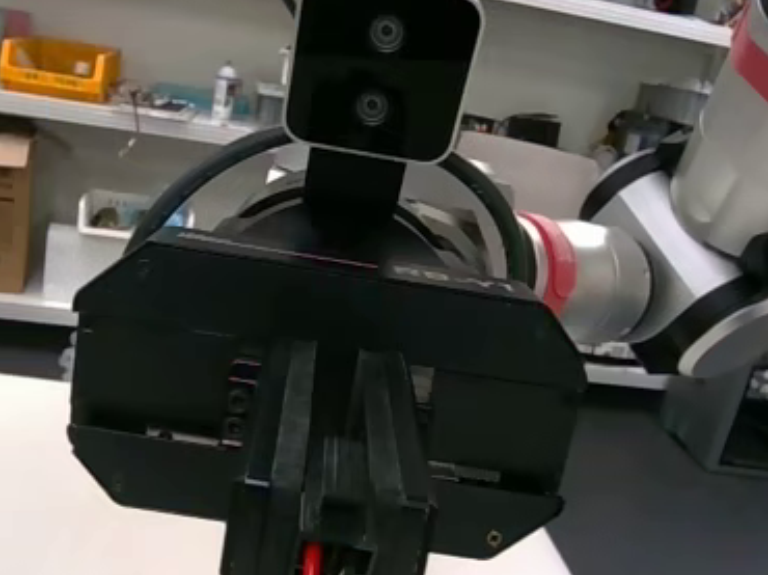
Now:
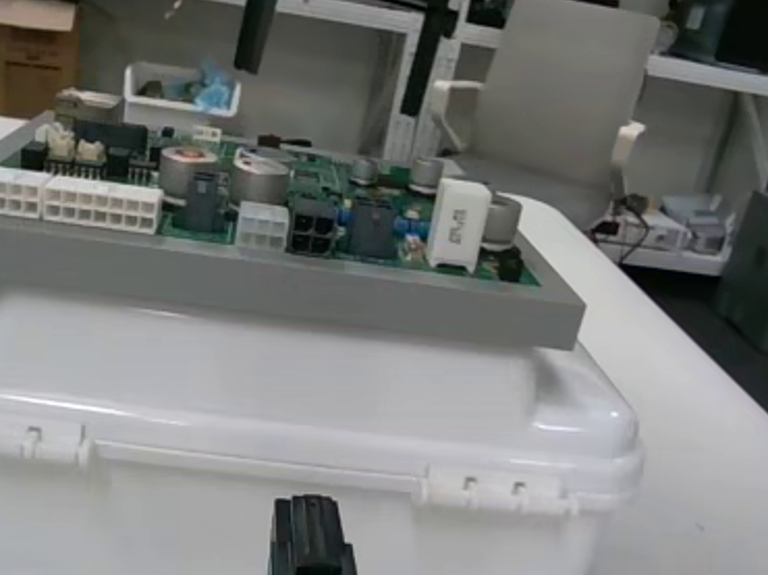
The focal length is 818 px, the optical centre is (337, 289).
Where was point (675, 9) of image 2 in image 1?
[614, 132]
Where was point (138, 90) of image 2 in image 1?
[91, 219]
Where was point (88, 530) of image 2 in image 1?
out of view
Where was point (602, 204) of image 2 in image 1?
hidden
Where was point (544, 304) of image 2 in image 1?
out of view
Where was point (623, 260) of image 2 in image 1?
hidden
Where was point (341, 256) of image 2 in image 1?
out of view
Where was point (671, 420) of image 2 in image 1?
out of view
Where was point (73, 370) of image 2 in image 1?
out of view
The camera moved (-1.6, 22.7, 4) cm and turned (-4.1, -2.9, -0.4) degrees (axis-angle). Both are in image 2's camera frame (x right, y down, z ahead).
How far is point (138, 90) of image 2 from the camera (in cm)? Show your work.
Match in image 1: (91, 219)
Lens distortion: small
With the camera's turn undone = (91, 219) rotated by (4.1, 2.9, 0.4) degrees = (134, 159)
Disparity in y = 159 − 90 = 69 px
Pixels from centre = 159 − 289 = -130 px
Depth = (focal length × move down − pixels from centre × move ahead) / disparity = (818 × 22.7 − (-130) × 4) / 69 = (18568.6 − (-520)) / 69 = 19088.6 / 69 = 276.6 cm
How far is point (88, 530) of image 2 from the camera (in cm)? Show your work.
Match in image 1: out of view, so can't triangulate
Estimated depth ≈ 25.5 cm
